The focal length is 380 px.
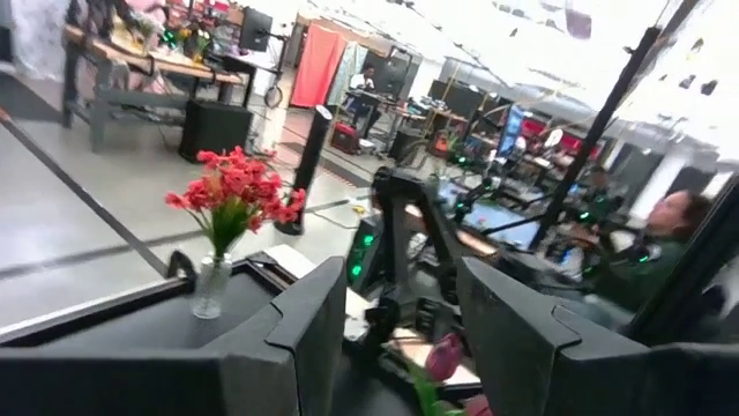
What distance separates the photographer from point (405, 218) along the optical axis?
30.31 inches

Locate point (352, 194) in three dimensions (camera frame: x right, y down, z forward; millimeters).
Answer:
(-223, -191, 4379)

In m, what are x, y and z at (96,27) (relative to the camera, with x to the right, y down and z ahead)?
(-2.239, -1.495, 3.006)

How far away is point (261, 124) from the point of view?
4.452m

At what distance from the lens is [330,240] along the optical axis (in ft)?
10.285

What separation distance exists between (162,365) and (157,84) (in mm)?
4000

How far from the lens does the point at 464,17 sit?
509.9 centimetres

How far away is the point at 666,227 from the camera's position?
5.837ft

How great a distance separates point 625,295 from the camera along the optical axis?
1756 mm

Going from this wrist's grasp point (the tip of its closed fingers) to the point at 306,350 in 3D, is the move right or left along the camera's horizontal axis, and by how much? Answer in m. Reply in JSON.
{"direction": "left", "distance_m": 0.021}

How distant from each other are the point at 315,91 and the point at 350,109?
0.578m

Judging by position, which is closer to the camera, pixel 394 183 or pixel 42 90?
pixel 394 183

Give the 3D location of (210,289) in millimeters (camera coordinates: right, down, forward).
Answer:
(-304, 148, 704)

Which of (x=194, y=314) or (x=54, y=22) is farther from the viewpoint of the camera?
(x=54, y=22)

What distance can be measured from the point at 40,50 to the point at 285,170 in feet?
8.649

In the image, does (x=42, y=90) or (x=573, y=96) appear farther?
(x=573, y=96)

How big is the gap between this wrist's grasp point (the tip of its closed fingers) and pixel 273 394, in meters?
0.064

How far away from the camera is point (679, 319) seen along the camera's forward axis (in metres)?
0.497

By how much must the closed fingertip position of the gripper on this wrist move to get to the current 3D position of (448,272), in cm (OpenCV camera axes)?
(12.1, 8.5, 52.8)

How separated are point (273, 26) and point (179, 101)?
53.76 inches

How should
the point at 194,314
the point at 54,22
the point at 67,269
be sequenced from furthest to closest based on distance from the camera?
the point at 54,22
the point at 67,269
the point at 194,314

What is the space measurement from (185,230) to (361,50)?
4049mm

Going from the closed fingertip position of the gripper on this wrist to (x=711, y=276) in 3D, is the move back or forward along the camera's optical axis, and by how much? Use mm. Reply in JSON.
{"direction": "forward", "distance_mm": 364}

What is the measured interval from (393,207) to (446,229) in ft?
0.386

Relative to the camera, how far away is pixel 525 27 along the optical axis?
191.19 inches

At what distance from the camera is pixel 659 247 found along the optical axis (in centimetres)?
166.5

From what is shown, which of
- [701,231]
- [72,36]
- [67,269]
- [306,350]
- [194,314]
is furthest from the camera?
[72,36]
